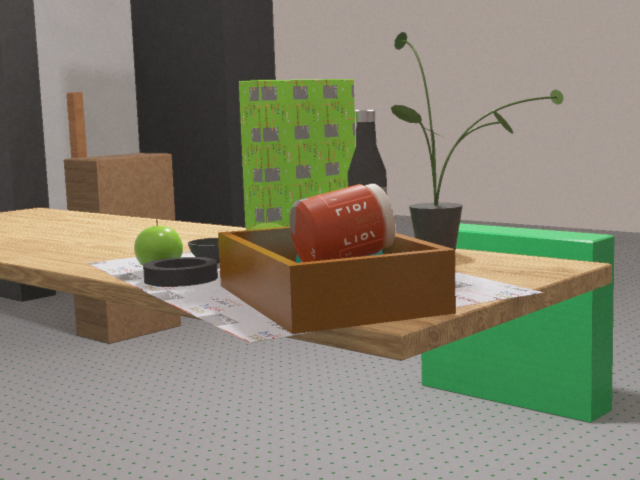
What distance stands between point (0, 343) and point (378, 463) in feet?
6.082

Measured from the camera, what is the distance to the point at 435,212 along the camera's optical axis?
144.5 cm

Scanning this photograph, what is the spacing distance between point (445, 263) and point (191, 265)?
0.458 m

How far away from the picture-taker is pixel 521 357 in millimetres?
2560

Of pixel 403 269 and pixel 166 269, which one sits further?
pixel 166 269

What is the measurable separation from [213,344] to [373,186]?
91.42 inches

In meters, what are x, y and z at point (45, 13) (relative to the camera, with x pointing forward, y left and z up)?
(5.697, 1.680, 1.386)

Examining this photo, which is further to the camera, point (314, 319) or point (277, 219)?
point (277, 219)

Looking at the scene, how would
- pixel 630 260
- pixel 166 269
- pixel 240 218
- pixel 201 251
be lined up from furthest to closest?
pixel 630 260
pixel 240 218
pixel 201 251
pixel 166 269

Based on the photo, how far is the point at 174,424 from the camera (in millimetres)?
2546

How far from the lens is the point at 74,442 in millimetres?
2434

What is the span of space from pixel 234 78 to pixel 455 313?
3024 mm

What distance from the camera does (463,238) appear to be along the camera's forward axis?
2.637 metres

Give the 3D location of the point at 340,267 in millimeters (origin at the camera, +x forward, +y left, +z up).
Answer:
(1015, -22, -30)

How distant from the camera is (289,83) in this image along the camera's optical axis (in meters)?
1.473

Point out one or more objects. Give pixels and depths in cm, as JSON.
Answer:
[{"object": "jar", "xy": [342, 224], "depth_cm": 109.9}]

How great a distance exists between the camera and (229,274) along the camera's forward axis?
1232mm

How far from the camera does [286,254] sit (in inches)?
51.08
